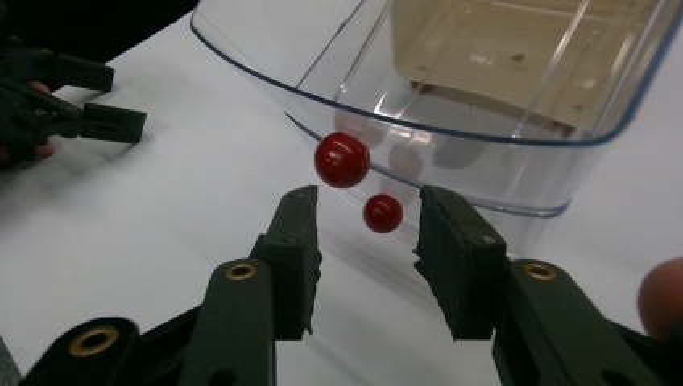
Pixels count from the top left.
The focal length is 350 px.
- more remote of the spot at <363, 176> and the small red ball at pixel <384, 213>: small red ball at pixel <384, 213>
- the spot at <438, 45> distance from lens (inches): 9.4
- the spot at <186, 102> distance from viewpoint (inches): 11.4
